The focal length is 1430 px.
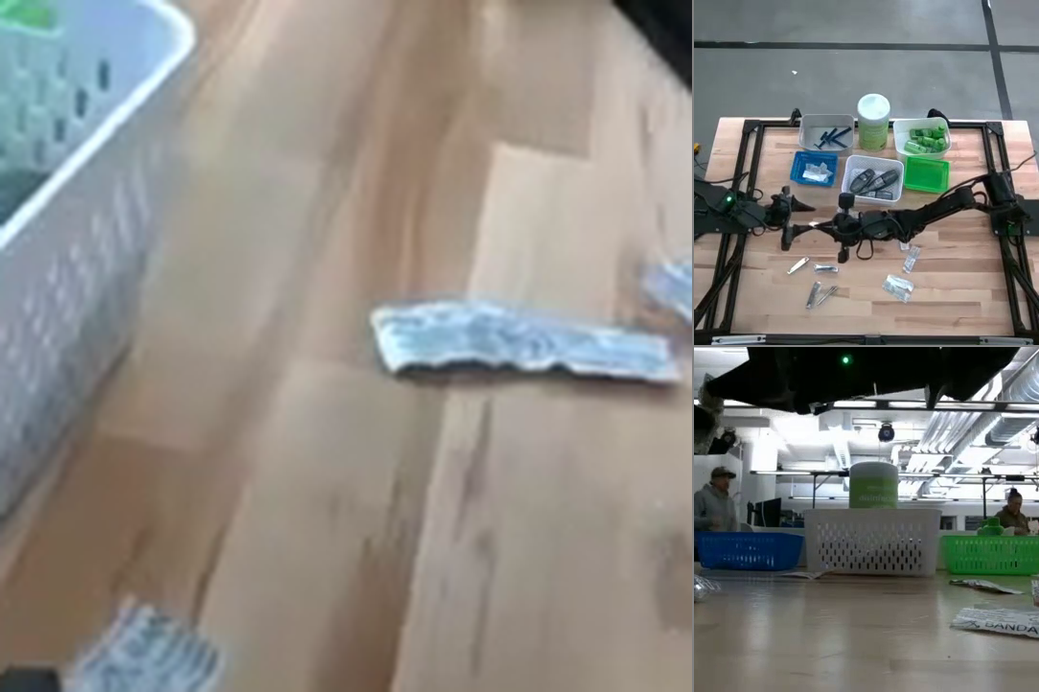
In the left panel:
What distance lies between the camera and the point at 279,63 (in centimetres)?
53.4

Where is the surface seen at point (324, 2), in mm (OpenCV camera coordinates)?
(-9, -135, 586)

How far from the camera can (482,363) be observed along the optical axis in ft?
1.32

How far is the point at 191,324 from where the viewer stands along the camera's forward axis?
400mm

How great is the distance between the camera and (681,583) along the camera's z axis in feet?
1.12

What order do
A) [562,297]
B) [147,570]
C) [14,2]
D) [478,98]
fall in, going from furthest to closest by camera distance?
[478,98] > [562,297] > [14,2] > [147,570]

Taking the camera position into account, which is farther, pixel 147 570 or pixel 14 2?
pixel 14 2

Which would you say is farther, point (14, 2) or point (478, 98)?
point (478, 98)

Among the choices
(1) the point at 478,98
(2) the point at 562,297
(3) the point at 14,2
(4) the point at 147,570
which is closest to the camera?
(4) the point at 147,570

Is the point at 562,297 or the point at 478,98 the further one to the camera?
the point at 478,98

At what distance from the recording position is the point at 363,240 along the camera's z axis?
44.6 cm

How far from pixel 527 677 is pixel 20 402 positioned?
0.415 feet

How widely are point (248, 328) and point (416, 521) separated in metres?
0.09

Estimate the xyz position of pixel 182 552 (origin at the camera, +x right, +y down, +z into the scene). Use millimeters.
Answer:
(-38, 48, 327)

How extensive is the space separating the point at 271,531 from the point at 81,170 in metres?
0.10

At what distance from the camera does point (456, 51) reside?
0.56m

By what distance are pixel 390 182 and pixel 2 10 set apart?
0.490 feet

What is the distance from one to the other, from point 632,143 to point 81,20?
0.23m

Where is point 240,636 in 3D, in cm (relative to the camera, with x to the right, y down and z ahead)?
(-2.3, 6.4, 30.9)

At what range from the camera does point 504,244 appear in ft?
1.49

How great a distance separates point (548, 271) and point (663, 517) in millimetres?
110

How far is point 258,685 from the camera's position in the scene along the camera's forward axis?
29.8 cm

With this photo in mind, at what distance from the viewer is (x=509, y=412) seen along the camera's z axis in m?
0.39
